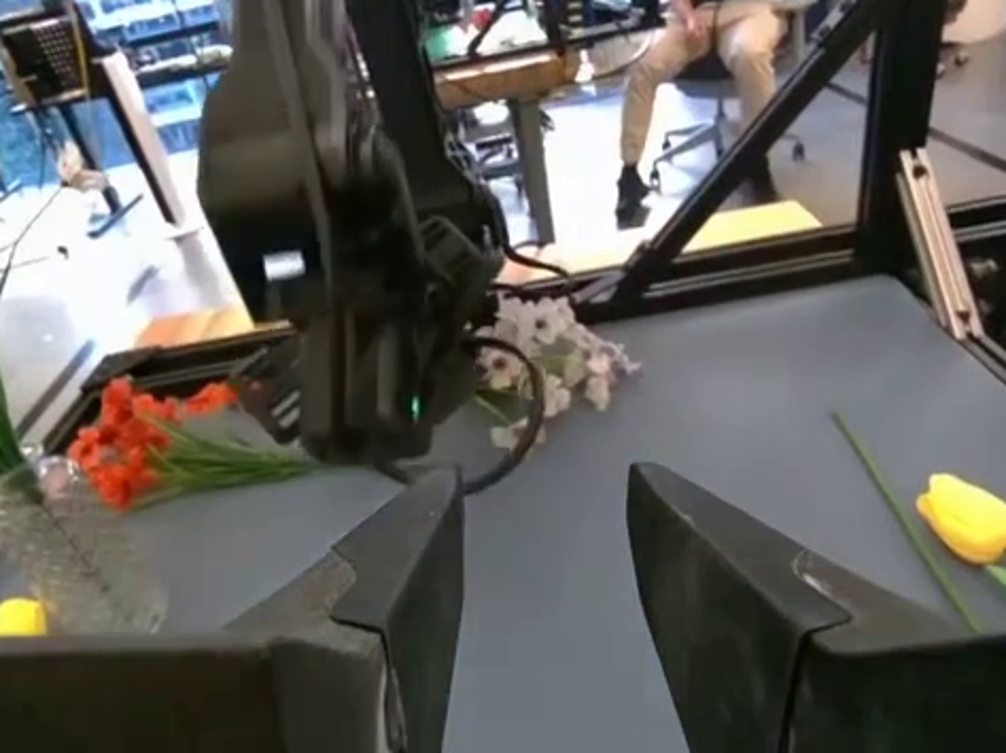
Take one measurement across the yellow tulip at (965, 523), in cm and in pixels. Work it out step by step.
Physical size ≈ 3.4 cm
Edge pixels: (949, 549), (986, 492)
Apparent size = √((986 − 949)² + (549 − 492)²) = 68 px
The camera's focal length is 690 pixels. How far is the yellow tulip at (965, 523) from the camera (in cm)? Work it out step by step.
Depth = focal length × physical size / apparent size = 690 × 3.4 / 68 = 34.5 cm
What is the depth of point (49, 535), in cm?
35.5
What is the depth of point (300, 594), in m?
0.065
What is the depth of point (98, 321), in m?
2.937
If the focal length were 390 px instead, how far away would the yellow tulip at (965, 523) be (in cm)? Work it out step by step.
Depth = focal length × physical size / apparent size = 390 × 3.4 / 68 = 19.5 cm
